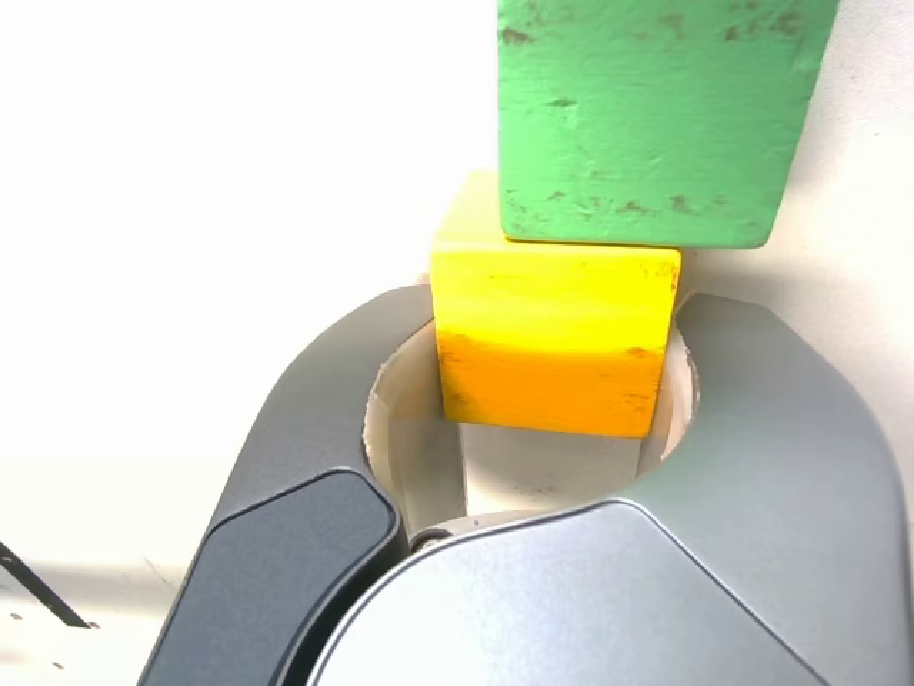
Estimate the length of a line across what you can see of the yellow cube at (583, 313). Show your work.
Real span ≈ 3.9 cm
Endpoints: (431, 289), (670, 328)
Apparent span = sqrt((670 - 431)^2 + (328 - 289)^2) = 242 px
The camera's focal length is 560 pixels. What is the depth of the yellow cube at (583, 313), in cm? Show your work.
Depth = focal length * real span / apparent span = 560 * 3.9 / 242 = 9.0 cm
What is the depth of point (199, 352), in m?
0.179
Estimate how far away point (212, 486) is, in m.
0.220
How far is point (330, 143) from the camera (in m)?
0.129
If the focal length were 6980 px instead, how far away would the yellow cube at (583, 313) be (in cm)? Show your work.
Depth = focal length * real span / apparent span = 6980 * 3.9 / 242 = 112.5 cm
